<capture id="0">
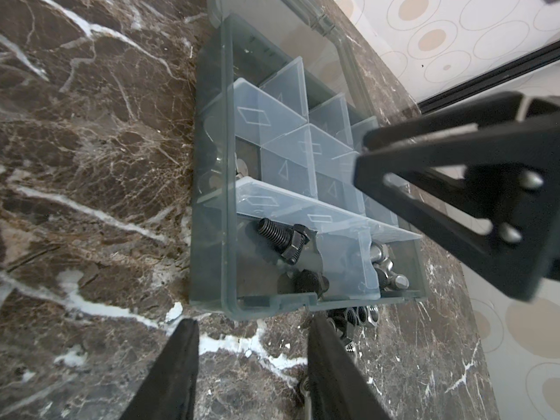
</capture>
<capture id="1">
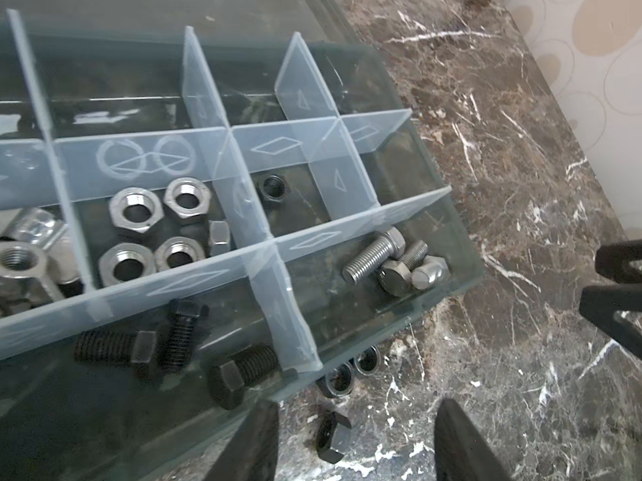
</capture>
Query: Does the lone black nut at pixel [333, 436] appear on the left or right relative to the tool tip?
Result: left
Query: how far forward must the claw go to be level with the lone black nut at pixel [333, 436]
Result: 5.4 centimetres
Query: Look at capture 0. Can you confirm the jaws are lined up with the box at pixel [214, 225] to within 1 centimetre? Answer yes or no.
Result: no
